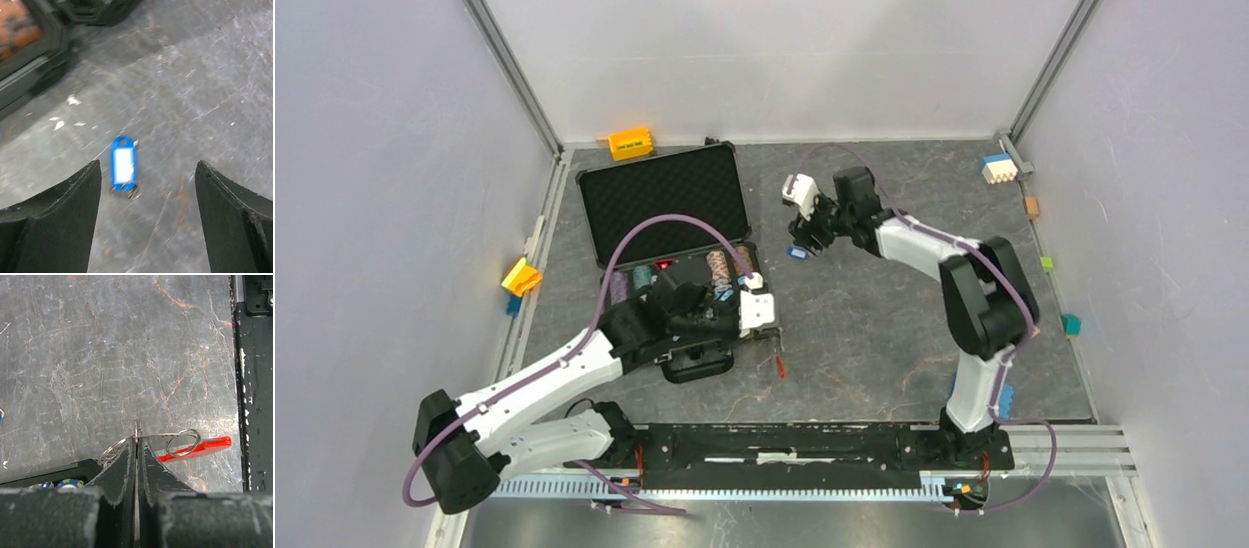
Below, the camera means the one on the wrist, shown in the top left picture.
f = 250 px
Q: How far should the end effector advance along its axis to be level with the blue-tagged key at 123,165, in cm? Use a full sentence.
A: Looking down the gripper's axis, the fingertips are behind the blue-tagged key at 123,165 by 3.6 cm.
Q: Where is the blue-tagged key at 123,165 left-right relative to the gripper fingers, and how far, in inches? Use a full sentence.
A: The left/right gap between the gripper fingers and the blue-tagged key at 123,165 measures 0.9 in to the left.
